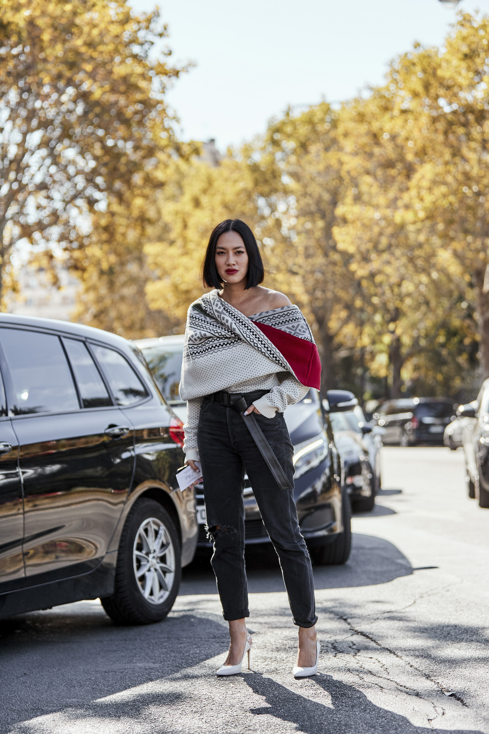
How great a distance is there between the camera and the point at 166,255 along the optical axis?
41.9 m

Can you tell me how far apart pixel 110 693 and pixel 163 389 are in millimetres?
4315

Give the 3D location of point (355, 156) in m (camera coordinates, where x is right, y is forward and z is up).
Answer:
(3.36, 29.08, 6.37)

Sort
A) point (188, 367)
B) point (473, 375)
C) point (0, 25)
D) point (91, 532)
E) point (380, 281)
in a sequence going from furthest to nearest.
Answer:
point (473, 375), point (380, 281), point (0, 25), point (91, 532), point (188, 367)

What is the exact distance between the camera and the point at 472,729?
3.33 m

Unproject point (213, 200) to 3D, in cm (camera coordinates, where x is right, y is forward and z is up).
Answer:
(-126, 3919, 680)

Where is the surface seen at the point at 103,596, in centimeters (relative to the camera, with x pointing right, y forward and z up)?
(-76, 515, -123)

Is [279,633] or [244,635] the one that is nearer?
[244,635]

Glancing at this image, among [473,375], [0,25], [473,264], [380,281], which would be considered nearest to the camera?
[0,25]

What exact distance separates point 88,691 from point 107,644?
93 cm

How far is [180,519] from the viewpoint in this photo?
584 centimetres

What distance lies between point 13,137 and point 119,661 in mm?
15267

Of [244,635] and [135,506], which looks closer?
[244,635]

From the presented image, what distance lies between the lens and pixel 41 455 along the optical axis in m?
4.69

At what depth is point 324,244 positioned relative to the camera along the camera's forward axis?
116 ft

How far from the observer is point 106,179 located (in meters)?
19.7

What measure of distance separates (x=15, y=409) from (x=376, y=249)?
1107 inches

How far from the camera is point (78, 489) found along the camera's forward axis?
491 centimetres

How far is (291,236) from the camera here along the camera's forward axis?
36.3 m

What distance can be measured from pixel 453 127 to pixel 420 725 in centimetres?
2184

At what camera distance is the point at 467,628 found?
505 centimetres

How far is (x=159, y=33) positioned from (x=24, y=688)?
56.4 feet

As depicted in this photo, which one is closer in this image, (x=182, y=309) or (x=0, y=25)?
(x=0, y=25)
